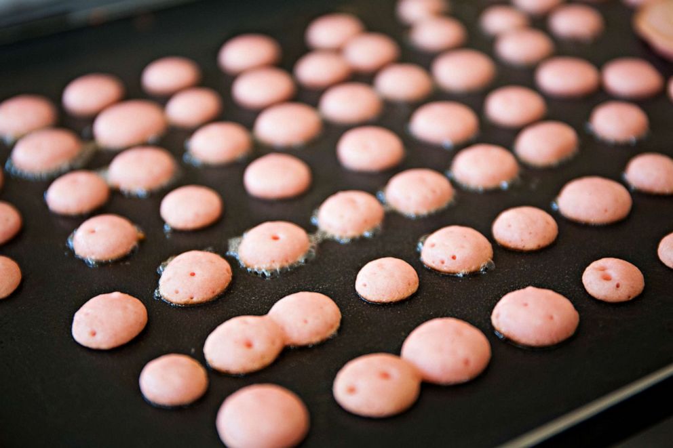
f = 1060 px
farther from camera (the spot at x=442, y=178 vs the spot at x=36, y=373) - the spot at x=442, y=178
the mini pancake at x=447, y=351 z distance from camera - 534 mm
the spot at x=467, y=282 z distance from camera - 588 mm
